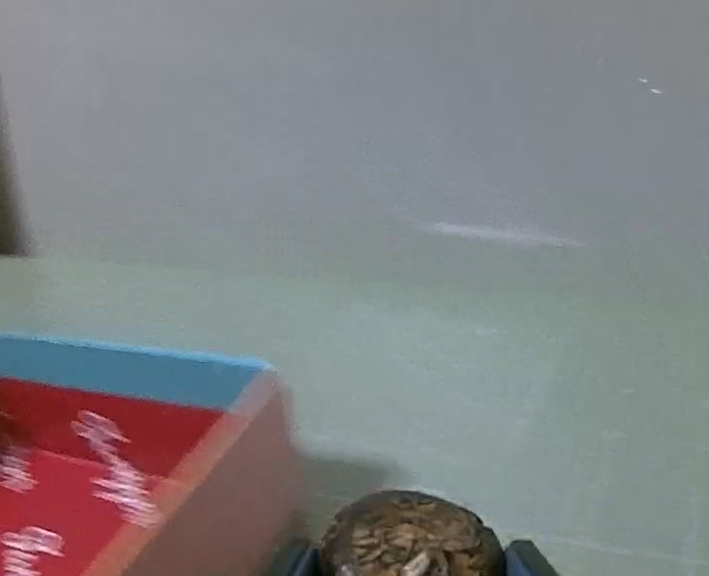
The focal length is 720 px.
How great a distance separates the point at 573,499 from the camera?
0.764 ft

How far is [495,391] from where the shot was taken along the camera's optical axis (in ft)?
1.002

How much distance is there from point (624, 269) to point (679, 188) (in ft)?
0.193

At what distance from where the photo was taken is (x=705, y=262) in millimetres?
379

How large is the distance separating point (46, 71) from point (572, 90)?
0.433 metres

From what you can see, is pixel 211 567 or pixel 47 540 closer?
pixel 211 567

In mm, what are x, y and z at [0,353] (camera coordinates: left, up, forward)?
(148, -23, 278)

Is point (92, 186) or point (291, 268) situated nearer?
point (291, 268)

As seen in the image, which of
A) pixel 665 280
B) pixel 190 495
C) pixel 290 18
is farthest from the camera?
pixel 290 18

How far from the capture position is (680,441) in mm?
256

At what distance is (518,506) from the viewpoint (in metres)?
0.233

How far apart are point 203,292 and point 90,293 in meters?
0.086

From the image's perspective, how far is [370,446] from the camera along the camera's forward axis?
277 mm

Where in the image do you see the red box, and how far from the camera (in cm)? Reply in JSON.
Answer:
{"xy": [224, 472], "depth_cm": 19.0}

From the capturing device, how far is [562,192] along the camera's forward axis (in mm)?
409

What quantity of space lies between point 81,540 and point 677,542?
0.202m

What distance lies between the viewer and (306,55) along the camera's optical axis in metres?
0.456

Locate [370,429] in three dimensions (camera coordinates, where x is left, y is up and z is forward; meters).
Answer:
(-0.006, -0.056, 0.288)
